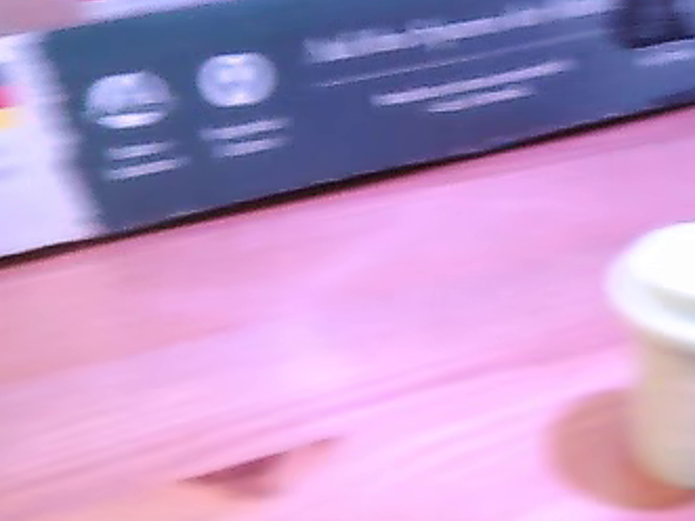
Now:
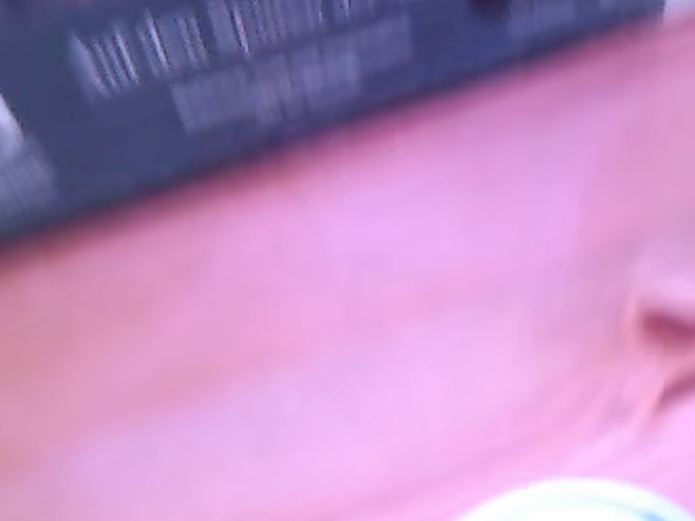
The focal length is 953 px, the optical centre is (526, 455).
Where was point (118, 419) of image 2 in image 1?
[312, 305]
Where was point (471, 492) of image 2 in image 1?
[617, 353]
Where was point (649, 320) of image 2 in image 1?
out of view
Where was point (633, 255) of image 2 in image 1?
out of view
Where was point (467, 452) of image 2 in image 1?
[612, 329]
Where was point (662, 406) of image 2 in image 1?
out of view
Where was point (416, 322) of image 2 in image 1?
[564, 253]
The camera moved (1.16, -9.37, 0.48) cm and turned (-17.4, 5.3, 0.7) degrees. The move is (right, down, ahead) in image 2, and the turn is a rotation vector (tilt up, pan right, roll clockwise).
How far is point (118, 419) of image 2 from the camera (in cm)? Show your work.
Same point in image 1: (312, 305)
Lens distortion: small
Without the rotation = (312, 305) rotated by (17.4, -5.3, -0.7) degrees = (185, -23)
Shift in y = -23 − 419 = -442 px
Pixels from centre = -23 − 455 = -478 px
Depth = (focal length × move down − pixels from centre × move ahead) / shift = (953 × (-9.37) − (-478) × 0.48) / (-442) = (-8929.61 − (-229.44)) / (-442) = -8700.17 / (-442) = 19.7 cm
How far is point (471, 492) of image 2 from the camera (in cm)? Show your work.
Same point in image 1: (617, 353)
Lens distortion: small
Without the rotation = (617, 353) rotated by (17.4, -5.3, -0.7) degrees = (529, 41)
Shift in y = 41 − 492 = -451 px
Pixels from centre = 41 − 455 = -414 px
Depth = (focal length × move down − pixels from centre × move ahead) / shift = (953 × (-9.37) − (-414) × 0.48) / (-451) = (-8929.61 − (-198.72)) / (-451) = -8730.89 / (-451) = 19.4 cm
